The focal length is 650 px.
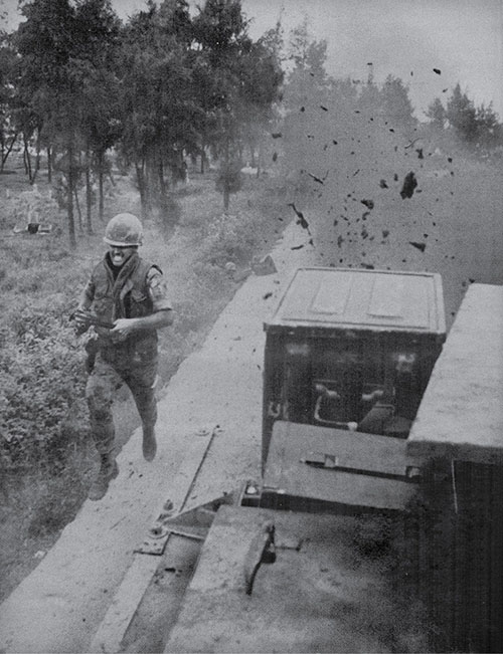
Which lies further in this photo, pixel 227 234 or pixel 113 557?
pixel 227 234

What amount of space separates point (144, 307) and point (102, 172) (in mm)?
14795

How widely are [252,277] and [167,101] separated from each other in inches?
188

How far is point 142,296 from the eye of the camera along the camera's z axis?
539 centimetres

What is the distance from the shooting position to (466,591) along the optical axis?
229 cm

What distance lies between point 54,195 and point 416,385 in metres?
21.9

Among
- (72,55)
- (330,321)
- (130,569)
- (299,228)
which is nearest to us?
(130,569)

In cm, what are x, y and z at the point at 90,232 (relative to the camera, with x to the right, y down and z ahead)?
(-462, -271, 1870)

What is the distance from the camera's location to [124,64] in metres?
14.4

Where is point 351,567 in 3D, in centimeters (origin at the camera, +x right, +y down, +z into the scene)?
(43, 103, 280)

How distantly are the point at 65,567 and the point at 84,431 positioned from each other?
1963 mm

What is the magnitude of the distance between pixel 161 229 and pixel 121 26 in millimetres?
4966

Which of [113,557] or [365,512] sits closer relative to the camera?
[365,512]

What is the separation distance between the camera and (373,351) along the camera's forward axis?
17.3 feet

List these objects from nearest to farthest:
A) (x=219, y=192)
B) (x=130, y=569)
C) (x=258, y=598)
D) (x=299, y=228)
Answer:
(x=258, y=598), (x=130, y=569), (x=299, y=228), (x=219, y=192)

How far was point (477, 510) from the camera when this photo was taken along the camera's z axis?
2.08 m

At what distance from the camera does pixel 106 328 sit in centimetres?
522

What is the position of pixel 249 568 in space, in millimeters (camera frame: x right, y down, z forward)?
(-6, 1007, 2727)

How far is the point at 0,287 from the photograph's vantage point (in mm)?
11867

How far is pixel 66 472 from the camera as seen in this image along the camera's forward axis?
5969 mm

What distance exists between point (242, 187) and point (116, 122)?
12.9 metres

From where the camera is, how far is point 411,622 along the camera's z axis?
2486 mm
